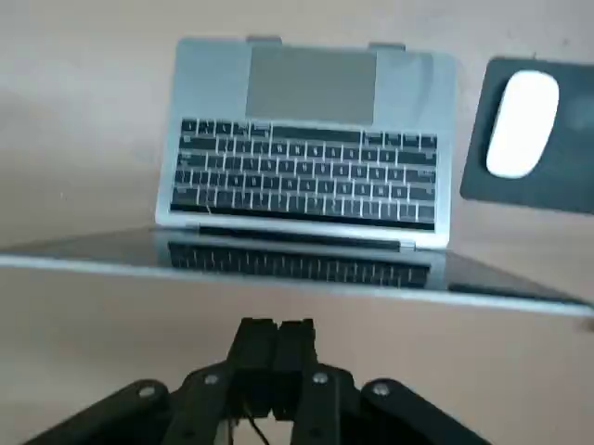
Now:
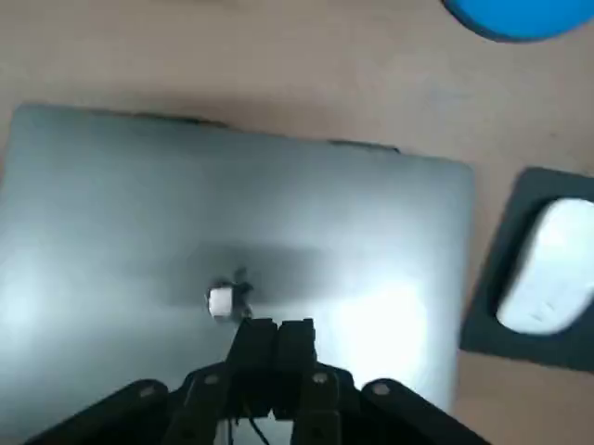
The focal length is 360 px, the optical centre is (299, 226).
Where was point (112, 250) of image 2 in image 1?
[234, 115]
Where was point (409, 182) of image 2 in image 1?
[413, 65]
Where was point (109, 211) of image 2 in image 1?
[231, 93]
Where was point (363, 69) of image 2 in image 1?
[380, 1]
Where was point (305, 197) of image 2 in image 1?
[349, 78]
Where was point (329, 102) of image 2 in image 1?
[360, 24]
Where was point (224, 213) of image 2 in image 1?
[299, 90]
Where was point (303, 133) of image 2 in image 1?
[345, 46]
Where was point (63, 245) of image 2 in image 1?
[205, 113]
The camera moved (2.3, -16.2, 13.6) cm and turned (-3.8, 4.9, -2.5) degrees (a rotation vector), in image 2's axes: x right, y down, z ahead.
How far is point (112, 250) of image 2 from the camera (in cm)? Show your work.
In image 1: (234, 115)
Lens distortion: small
Corrected for the turn = (234, 115) rotated by (3.8, -4.9, 2.5) degrees = (205, 82)
Parallax in y = 82 − 250 = -168 px
Pixels from centre = 82 − 226 = -144 px
Depth = (focal length × move down − pixels from centre × move ahead) / parallax = (360 × (-16.2) − (-144) × 13.6) / (-168) = (-5832 − (-1958.4)) / (-168) = -3873.6 / (-168) = 23.1 cm
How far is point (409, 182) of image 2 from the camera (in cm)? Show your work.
In image 1: (413, 65)
Lens distortion: small
Corrected for the turn = (413, 65) rotated by (3.8, -4.9, 2.5) degrees = (390, 44)
Parallax in y = 44 − 182 = -138 px
Pixels from centre = 44 − 226 = -182 px
Depth = (focal length × move down − pixels from centre × move ahead) / parallax = (360 × (-16.2) − (-182) × 13.6) / (-138) = (-5832 − (-2475.2)) / (-138) = -3356.8 / (-138) = 24.3 cm
